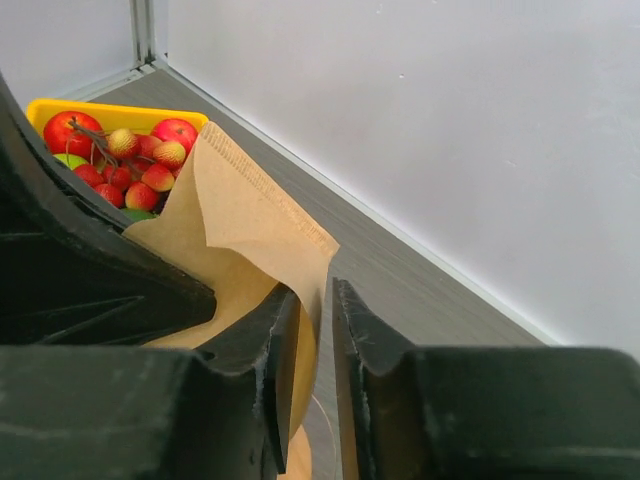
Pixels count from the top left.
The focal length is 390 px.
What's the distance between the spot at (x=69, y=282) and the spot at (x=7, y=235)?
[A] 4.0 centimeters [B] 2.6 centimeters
B
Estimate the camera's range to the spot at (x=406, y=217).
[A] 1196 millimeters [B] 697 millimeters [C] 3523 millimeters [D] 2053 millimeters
B
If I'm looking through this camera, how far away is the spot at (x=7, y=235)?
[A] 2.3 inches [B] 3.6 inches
B
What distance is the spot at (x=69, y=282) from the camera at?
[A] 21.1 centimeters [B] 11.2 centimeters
B
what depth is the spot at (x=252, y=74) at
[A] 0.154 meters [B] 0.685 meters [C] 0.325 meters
B
